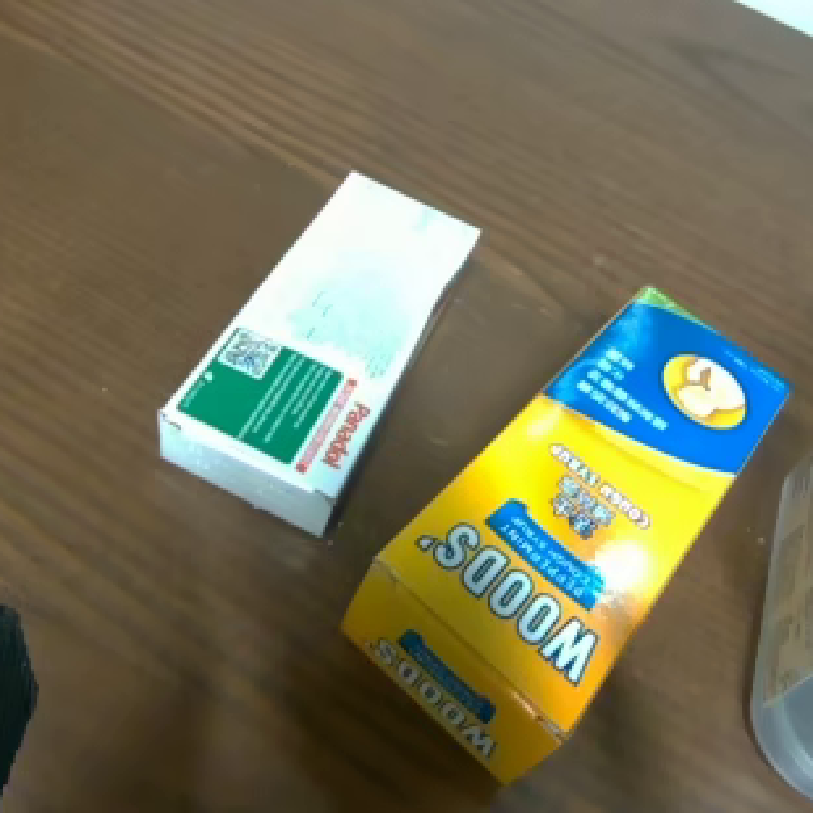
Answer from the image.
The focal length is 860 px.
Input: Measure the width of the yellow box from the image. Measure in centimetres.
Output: Maybe 5.4 centimetres.
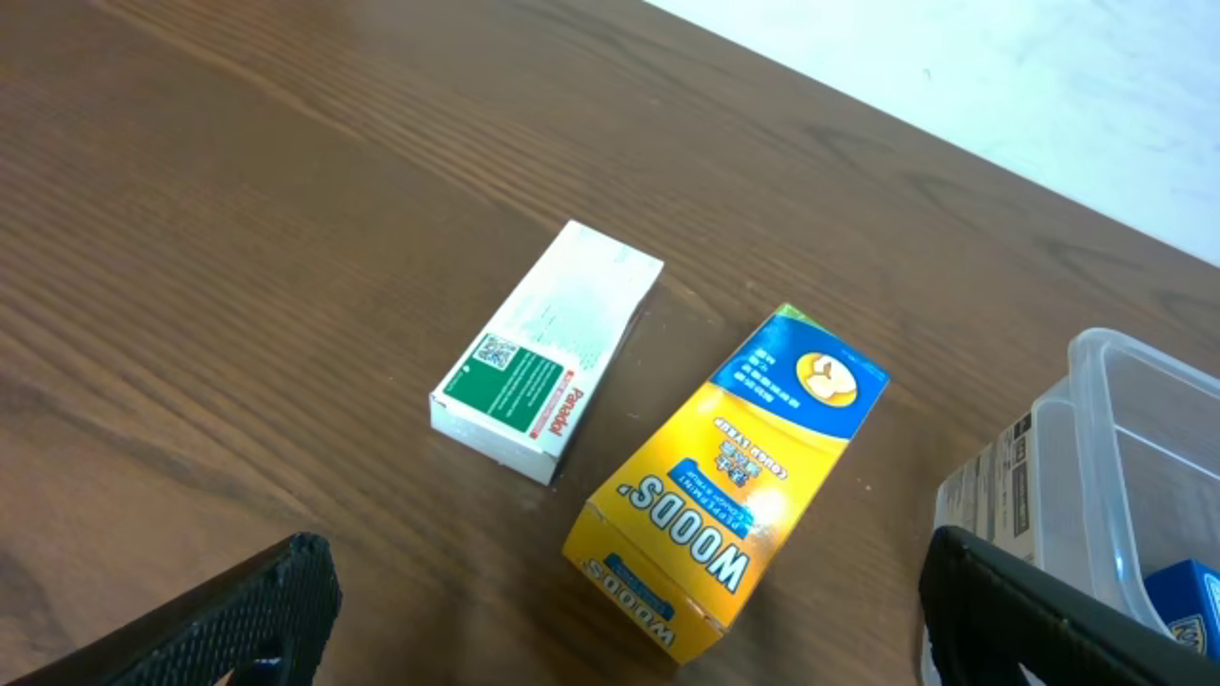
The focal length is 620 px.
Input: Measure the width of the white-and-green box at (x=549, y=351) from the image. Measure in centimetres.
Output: Maybe 5.1 centimetres.
